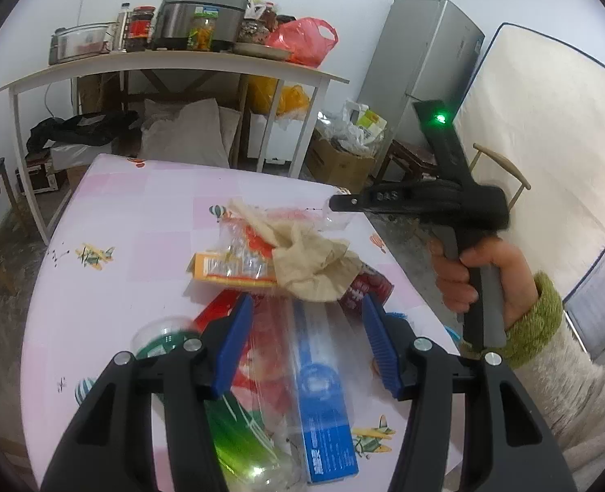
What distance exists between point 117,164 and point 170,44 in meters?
0.36

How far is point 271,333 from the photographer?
25.8cm

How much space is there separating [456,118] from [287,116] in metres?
1.30

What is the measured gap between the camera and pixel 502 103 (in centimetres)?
109.8

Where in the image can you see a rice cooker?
[176, 21]

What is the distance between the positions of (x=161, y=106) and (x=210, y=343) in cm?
131.2

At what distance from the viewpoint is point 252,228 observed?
27.2 centimetres

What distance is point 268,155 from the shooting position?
1546mm

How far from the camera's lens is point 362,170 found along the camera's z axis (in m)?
1.53

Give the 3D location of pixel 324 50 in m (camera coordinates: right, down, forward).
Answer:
(0.079, -0.731, 0.725)

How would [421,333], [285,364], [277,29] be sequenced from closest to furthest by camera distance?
[285,364], [421,333], [277,29]

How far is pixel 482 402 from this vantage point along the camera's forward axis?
5.0 cm

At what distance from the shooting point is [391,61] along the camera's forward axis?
1.49 metres

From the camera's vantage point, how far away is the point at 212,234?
0.38 metres

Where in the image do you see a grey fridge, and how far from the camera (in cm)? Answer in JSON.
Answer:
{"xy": [424, 53], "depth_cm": 119.1}

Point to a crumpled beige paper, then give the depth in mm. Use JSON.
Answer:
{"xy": [312, 261], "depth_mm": 230}

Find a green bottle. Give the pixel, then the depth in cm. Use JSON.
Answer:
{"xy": [242, 436], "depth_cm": 14.0}

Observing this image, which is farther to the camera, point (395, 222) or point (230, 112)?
point (395, 222)

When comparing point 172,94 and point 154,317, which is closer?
point 154,317

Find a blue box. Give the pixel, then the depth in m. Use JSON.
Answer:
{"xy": [327, 407], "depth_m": 0.197}

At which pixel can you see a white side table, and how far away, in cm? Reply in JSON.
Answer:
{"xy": [152, 63], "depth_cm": 43.8}

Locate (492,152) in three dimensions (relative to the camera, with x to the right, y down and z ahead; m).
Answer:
(1.146, -0.552, 1.103)

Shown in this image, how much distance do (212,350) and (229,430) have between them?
118mm
